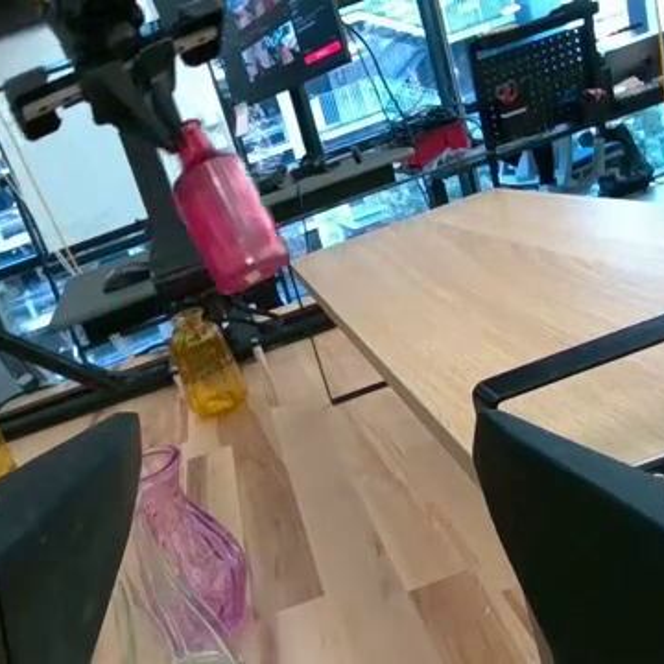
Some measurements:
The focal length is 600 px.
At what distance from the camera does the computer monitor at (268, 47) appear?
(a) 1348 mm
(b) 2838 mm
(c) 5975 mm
(a) 1348 mm
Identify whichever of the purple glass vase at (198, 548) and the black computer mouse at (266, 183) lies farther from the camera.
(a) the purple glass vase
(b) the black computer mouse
(b) the black computer mouse
